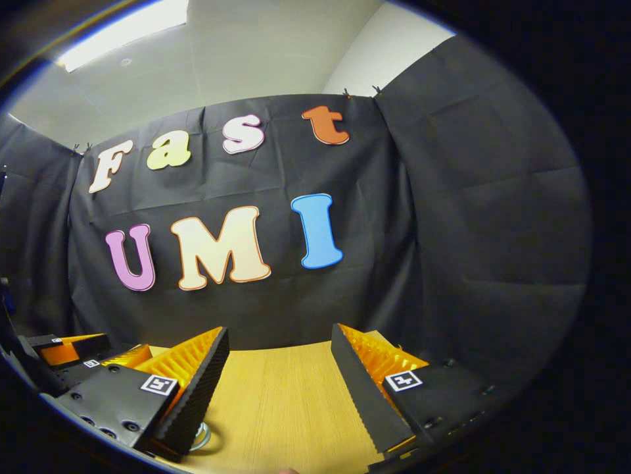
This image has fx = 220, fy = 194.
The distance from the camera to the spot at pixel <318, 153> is 888 mm.
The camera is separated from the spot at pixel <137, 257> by 658 mm.
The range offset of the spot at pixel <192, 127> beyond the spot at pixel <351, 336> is 692 mm.
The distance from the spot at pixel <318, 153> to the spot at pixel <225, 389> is 1083 mm.
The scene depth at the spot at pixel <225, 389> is 424 mm.
